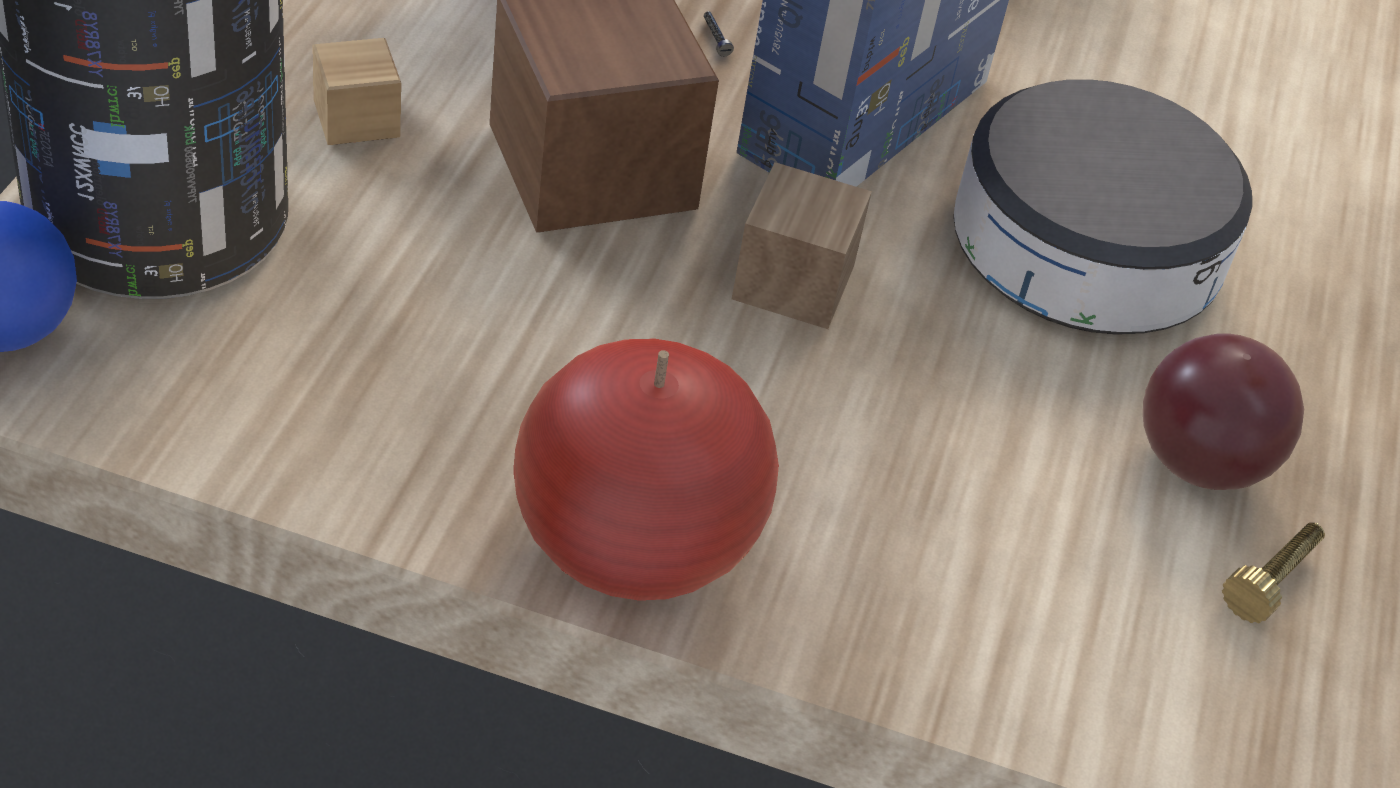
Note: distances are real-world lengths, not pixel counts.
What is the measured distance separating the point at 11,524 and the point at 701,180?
0.995 meters

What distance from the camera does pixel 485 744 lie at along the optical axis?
139.4cm

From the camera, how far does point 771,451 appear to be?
0.506 m

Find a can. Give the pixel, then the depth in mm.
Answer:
[1101, 206], 601 mm

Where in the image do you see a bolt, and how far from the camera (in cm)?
[722, 44], 68.3 cm

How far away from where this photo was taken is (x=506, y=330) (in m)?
0.586

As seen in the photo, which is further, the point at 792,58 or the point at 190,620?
the point at 190,620

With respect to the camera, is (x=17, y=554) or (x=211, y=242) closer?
(x=211, y=242)

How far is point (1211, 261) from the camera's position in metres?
0.601

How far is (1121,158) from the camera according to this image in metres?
0.618

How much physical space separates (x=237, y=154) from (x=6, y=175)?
1262 mm

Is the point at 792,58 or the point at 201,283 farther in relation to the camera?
the point at 792,58

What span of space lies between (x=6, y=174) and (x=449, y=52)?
1166 millimetres

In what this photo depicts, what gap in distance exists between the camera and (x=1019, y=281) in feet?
1.997

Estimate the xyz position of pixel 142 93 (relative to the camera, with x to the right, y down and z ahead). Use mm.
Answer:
(-140, -76, 522)

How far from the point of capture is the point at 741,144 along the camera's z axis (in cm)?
64.8

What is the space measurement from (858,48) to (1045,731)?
0.673 ft

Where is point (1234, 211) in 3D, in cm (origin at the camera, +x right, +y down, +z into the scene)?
(15.6, -5.3, 60.7)

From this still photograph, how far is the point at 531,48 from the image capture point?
1.947 feet
